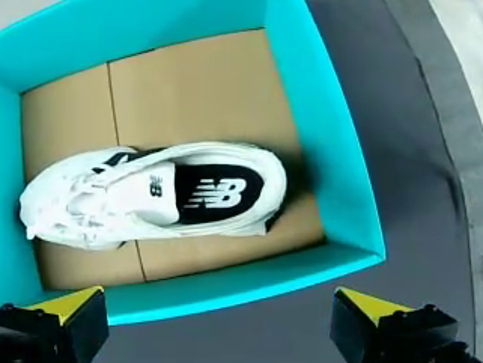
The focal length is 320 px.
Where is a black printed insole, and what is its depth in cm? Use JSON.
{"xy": [215, 192], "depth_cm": 30.6}
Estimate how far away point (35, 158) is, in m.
0.367
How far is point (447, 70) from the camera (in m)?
0.372
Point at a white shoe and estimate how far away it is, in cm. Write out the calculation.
Position in the image: (98, 199)
Opposite edges: (148, 152), (157, 237)
Apparent size = sqrt((157 - 148)^2 + (237 - 152)^2) = 85 px
Real size ≈ 7.4 cm
Distance = focal length * real size / apparent size = 320 * 7.4 / 85 = 27.9 cm
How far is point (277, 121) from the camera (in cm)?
36.3
